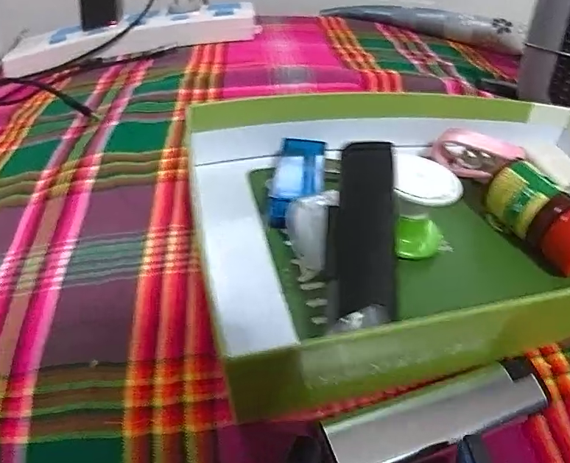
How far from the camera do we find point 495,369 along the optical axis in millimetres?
127

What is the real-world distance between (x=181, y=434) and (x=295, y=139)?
146 millimetres

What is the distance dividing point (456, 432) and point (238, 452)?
6.4 centimetres

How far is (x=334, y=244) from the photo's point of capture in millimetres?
134

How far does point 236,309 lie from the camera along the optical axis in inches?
6.26

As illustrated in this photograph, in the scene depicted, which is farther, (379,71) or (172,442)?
(379,71)

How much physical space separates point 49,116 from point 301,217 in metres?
0.241

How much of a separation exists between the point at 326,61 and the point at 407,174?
0.238 metres

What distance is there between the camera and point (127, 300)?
0.541 ft

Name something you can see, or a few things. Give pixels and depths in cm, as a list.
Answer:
- flat silver metal case [430,420]: 11.6 cm
- green cardboard tray [460,338]: 12.3 cm

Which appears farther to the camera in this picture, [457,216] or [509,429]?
[457,216]

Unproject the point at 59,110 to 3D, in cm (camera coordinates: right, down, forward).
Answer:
(-17.1, -9.8, 30.4)

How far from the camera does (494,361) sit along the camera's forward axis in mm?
140

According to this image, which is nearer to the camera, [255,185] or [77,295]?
[77,295]

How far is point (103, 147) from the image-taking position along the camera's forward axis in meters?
0.250

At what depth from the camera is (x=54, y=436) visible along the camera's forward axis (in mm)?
123

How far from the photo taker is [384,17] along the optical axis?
48.2 cm

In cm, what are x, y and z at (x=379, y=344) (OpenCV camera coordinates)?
(2.5, 3.0, 11.4)
